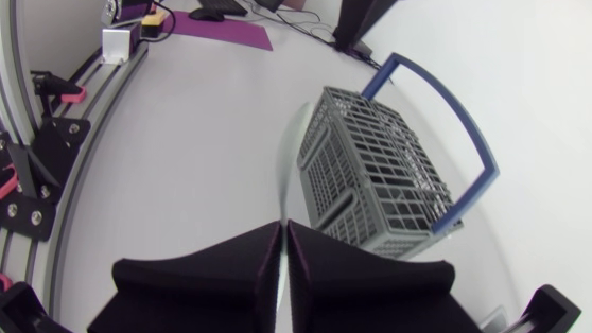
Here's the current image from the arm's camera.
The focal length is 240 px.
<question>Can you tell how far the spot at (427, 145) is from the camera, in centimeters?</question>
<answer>65.6 centimeters or so.</answer>
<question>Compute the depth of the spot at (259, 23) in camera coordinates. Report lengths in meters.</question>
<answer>0.818 meters or so.</answer>
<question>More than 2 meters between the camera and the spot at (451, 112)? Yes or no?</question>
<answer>no</answer>
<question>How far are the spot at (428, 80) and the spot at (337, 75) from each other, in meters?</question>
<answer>About 0.528 meters.</answer>
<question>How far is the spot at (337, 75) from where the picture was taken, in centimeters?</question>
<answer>Roughly 72.3 centimeters.</answer>
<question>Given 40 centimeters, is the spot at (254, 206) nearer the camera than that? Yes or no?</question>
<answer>yes</answer>
